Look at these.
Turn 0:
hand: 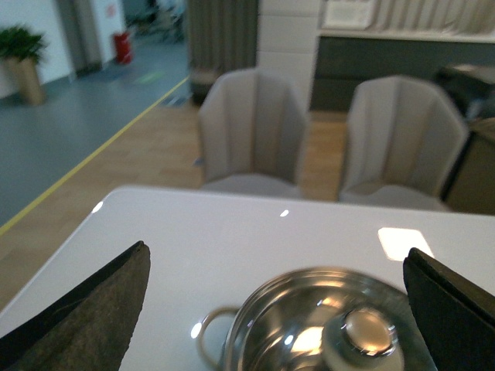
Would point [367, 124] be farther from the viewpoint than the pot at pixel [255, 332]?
Yes
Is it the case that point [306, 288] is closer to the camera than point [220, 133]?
Yes
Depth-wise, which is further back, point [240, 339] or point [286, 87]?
point [286, 87]
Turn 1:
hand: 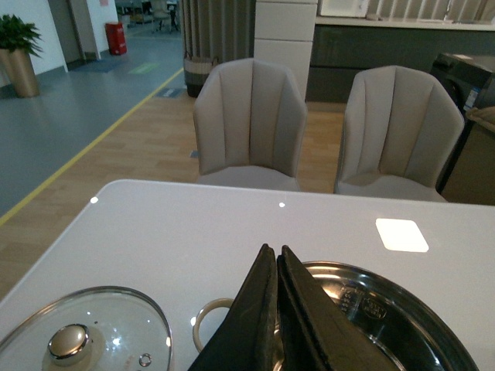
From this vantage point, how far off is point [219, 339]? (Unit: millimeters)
62
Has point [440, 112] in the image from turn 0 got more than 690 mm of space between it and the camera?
Yes
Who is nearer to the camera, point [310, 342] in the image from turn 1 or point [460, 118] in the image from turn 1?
point [310, 342] in the image from turn 1
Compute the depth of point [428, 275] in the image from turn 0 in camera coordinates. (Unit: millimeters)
87
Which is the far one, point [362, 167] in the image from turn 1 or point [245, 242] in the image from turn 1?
point [362, 167] in the image from turn 1
